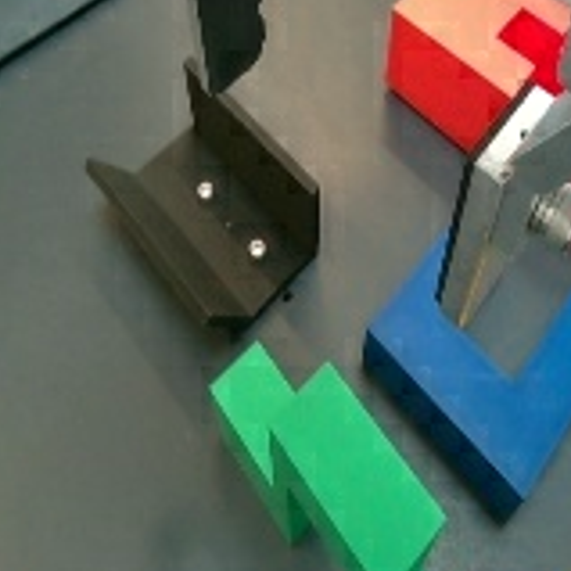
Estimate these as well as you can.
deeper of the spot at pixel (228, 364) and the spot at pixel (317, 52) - the spot at pixel (317, 52)
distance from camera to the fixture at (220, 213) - 365 mm
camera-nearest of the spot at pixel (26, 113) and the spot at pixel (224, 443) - the spot at pixel (224, 443)
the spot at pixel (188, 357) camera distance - 330 mm
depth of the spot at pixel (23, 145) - 406 mm
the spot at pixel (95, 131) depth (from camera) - 410 mm
